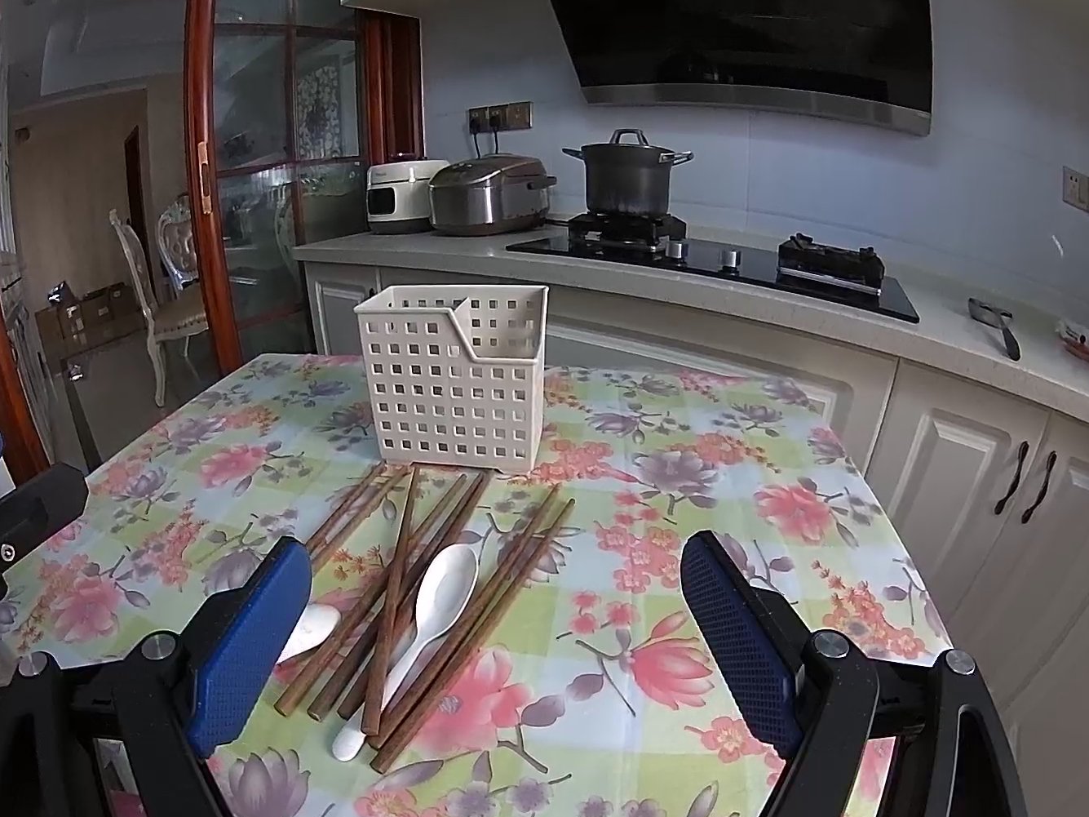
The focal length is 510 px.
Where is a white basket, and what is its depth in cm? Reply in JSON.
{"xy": [452, 357], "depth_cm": 39.3}
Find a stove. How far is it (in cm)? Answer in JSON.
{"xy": [828, 273], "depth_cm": 75.7}
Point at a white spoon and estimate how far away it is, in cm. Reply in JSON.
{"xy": [447, 585], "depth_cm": 30.1}
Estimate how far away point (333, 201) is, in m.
1.63
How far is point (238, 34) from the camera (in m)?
1.10
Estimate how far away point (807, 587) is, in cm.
28.8
